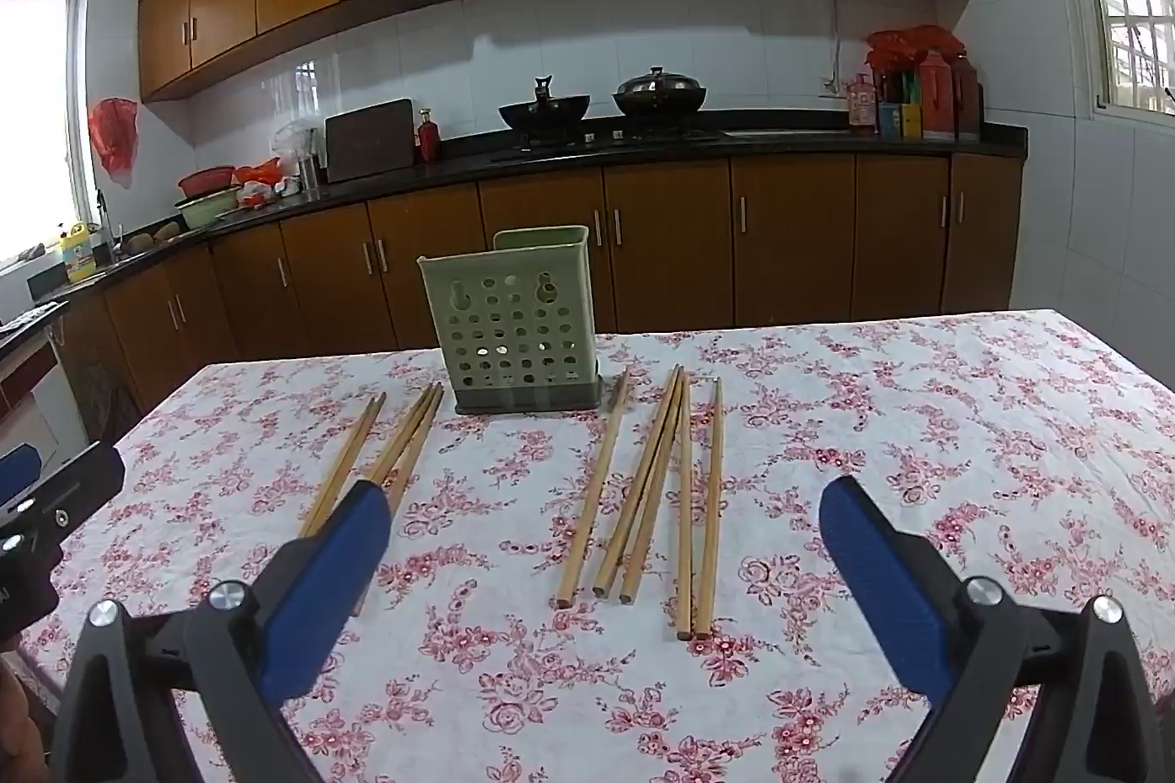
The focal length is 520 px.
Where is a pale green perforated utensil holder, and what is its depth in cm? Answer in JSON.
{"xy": [513, 314], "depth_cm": 40.3}
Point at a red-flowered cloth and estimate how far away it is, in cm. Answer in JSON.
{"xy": [499, 737], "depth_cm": 17.8}
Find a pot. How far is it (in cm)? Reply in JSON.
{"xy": [658, 93], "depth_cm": 153.7}
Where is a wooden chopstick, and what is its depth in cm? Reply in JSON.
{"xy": [616, 414], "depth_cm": 41.7}
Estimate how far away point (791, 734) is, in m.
0.17
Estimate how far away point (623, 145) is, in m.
1.51
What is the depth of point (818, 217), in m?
1.49
